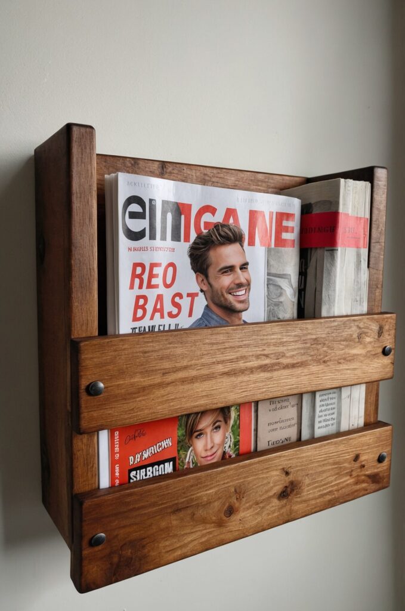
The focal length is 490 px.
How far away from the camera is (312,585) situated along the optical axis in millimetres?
892

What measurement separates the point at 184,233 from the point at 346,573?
2.53ft

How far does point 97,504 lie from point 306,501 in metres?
0.29

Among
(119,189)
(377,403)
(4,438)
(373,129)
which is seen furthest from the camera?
(373,129)

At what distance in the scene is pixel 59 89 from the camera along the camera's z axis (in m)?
0.57

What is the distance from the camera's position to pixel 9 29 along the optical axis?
54cm

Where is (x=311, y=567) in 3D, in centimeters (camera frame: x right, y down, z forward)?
(20, 47, 89)

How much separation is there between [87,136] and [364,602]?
39.5 inches

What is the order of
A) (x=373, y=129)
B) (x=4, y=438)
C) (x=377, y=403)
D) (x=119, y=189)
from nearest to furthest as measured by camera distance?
(x=119, y=189)
(x=4, y=438)
(x=377, y=403)
(x=373, y=129)

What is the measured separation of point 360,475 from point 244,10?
0.68 meters

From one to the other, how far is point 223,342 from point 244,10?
49cm

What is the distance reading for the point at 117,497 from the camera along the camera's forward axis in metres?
0.48

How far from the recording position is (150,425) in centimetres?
53

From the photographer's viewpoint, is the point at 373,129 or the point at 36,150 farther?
the point at 373,129

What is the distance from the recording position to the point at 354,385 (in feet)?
2.15

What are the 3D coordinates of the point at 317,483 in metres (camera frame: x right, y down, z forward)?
(0.15, 0.23, 0.63)

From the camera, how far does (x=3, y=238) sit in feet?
1.84

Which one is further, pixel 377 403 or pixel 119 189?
pixel 377 403

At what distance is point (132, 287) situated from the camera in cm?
50

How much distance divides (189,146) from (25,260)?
0.88ft

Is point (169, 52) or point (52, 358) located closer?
point (52, 358)

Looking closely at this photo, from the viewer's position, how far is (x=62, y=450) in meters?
0.52

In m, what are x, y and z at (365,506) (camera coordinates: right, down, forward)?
(0.32, 0.39, 0.94)
